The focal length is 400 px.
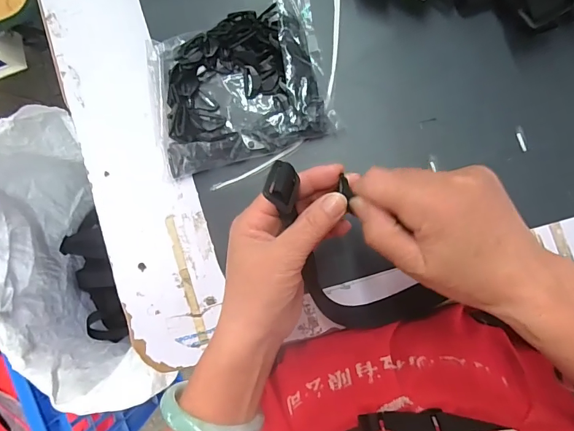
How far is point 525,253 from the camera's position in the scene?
9.56 inches

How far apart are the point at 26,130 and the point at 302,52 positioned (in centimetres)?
32.8

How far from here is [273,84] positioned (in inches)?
15.20

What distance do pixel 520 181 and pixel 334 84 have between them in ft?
0.63

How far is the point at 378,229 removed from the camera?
253mm

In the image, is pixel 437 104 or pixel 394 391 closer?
pixel 394 391

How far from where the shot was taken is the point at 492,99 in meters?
0.37

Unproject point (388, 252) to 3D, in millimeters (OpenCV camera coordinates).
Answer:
(63, 23, 253)

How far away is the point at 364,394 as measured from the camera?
30.2cm

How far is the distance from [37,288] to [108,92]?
37.6 cm

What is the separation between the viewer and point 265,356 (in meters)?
0.27

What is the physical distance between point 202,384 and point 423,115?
300 millimetres

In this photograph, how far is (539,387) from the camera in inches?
12.11

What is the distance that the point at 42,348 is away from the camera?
0.54 metres

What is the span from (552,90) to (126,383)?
57.2 cm

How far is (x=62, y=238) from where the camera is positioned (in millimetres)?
672

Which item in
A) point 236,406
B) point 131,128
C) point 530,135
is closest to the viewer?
point 236,406

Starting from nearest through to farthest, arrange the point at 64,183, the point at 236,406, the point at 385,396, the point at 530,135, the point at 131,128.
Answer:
1. the point at 236,406
2. the point at 385,396
3. the point at 530,135
4. the point at 131,128
5. the point at 64,183

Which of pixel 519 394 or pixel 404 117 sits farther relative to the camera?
pixel 404 117

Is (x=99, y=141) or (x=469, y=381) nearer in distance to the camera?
(x=469, y=381)

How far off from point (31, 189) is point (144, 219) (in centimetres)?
29.2

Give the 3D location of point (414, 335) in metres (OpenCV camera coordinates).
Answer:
(0.106, 0.100, 0.340)

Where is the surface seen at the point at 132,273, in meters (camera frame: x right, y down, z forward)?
(-0.162, 0.061, 0.407)
